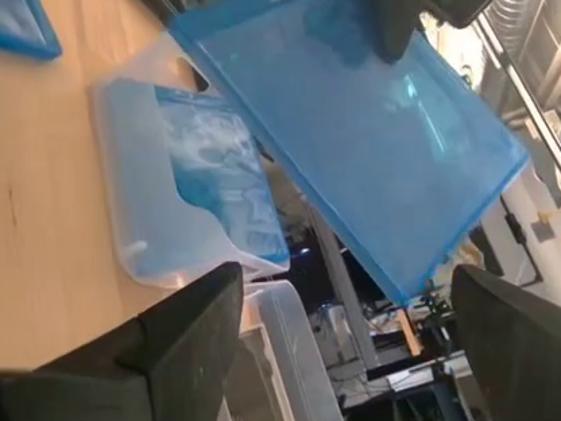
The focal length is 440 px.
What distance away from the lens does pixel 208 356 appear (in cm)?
7.9

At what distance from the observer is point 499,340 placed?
0.08 metres

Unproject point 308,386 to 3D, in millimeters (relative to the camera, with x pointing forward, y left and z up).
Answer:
(390, -25, -157)

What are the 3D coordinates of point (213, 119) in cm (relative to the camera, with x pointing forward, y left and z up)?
(39.9, 6.0, 8.2)

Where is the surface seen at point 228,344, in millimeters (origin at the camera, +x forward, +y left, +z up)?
(92, 11, -28)

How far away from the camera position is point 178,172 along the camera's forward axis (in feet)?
1.12

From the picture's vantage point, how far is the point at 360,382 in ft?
10.88

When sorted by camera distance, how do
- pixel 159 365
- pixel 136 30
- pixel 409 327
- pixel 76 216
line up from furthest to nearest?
1. pixel 409 327
2. pixel 136 30
3. pixel 76 216
4. pixel 159 365

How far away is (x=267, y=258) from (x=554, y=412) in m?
0.30

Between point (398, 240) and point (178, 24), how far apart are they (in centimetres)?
15.6

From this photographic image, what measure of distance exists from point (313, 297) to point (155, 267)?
8.845 feet

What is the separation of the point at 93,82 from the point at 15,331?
0.22 metres

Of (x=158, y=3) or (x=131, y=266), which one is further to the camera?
(x=158, y=3)

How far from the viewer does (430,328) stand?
3239 millimetres

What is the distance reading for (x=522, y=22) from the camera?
11.657 ft

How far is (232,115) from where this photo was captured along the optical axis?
42.2cm

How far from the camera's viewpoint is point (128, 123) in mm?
341

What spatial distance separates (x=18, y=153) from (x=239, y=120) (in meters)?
0.21

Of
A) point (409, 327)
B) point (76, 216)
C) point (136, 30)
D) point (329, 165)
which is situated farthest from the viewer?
point (409, 327)

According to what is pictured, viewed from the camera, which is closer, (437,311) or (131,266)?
(131,266)

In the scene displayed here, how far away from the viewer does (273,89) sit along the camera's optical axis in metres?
0.23

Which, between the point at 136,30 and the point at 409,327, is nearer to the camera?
the point at 136,30

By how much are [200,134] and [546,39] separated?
416.5 cm
